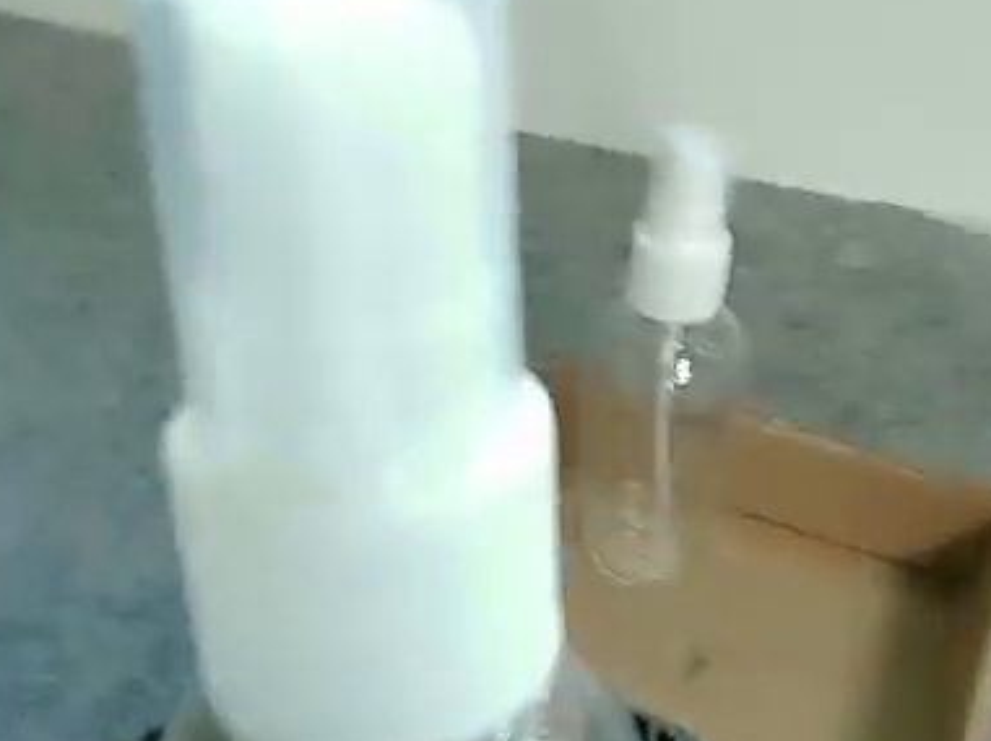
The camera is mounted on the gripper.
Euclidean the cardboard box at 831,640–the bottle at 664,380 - 10.0 cm
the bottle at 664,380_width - 3.8 cm
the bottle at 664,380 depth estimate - 29.1 cm
